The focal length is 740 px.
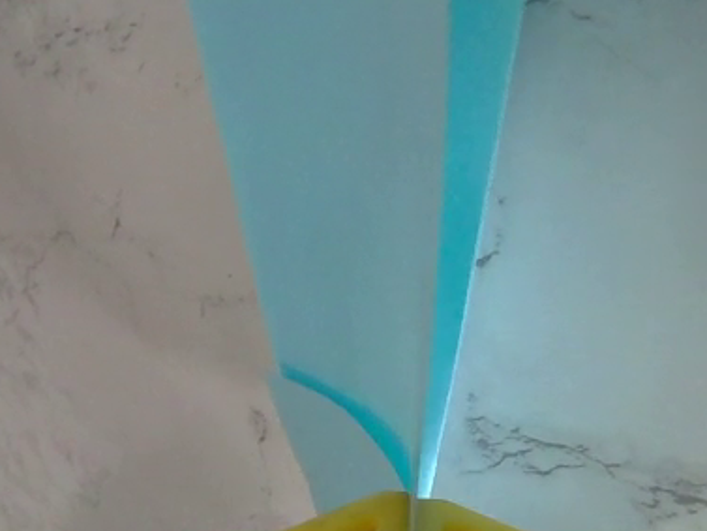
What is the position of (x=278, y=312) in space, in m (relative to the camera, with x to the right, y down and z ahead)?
(-0.018, 0.011, 0.178)

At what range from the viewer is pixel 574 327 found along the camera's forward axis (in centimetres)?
11.8

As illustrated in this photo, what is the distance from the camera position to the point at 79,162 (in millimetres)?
219

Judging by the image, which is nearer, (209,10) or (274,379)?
(209,10)

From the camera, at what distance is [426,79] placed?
0.116 meters

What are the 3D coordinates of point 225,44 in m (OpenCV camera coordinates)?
(-0.025, -0.044, 0.148)

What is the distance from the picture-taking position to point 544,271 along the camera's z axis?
0.385 feet

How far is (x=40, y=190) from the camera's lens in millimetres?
249

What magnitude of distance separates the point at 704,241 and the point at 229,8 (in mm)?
96

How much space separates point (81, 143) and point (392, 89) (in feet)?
0.402

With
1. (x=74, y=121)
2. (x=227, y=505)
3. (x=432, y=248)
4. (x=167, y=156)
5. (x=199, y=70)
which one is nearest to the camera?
(x=432, y=248)

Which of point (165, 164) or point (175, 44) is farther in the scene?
point (165, 164)

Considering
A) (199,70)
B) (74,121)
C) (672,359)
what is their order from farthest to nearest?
(74,121) → (199,70) → (672,359)

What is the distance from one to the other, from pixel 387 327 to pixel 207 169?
0.192 ft

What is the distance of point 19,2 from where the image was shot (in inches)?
7.96

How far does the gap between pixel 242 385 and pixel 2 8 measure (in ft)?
0.410

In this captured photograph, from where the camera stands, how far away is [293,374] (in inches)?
7.30

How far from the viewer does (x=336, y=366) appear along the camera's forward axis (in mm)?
169

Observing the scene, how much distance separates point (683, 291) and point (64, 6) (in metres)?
0.161

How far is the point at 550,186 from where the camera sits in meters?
0.109

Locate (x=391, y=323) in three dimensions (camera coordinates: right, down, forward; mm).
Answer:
(8, 12, 149)

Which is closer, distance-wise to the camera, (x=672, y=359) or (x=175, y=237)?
(x=672, y=359)
